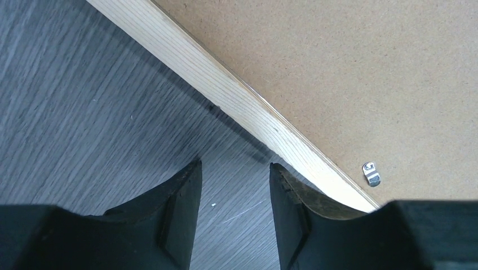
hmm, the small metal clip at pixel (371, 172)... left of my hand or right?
Right.

